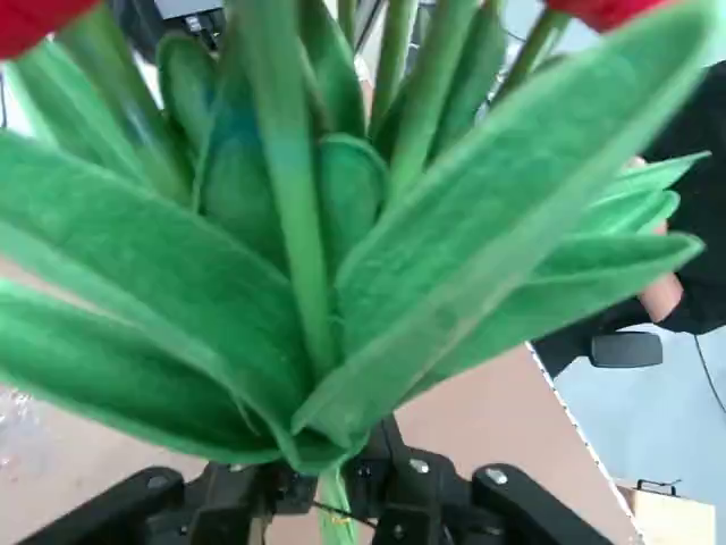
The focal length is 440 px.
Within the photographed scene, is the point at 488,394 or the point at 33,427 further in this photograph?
the point at 488,394

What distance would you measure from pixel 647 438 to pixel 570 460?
1.372 metres

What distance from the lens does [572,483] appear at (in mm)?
775

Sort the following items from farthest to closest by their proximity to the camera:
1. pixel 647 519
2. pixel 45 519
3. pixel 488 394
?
pixel 647 519
pixel 488 394
pixel 45 519

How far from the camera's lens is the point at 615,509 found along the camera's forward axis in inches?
31.27

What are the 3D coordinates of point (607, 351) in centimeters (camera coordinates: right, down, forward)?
(57.6, 17.7, 104.2)

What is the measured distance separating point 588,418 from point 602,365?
814mm

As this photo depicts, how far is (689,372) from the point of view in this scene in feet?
6.573

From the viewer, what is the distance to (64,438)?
21.76 inches

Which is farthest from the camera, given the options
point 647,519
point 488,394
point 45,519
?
point 647,519

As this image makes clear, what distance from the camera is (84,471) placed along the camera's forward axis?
55.4 centimetres

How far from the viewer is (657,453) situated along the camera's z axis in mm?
1833

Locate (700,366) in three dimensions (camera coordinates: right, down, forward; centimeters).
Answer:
(155.9, 41.5, 203.0)

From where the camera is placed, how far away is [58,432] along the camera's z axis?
21.74 inches

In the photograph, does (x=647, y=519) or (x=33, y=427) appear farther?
(x=647, y=519)

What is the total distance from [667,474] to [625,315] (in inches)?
48.23

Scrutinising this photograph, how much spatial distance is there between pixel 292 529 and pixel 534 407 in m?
0.455

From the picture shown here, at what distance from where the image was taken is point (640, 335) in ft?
3.457

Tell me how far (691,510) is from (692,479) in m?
0.548

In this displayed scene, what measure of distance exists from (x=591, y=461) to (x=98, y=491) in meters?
0.796

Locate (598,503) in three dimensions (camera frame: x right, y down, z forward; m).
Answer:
(0.419, 0.409, 0.785)

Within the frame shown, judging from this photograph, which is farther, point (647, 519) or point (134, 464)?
point (647, 519)

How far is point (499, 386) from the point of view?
0.764 metres
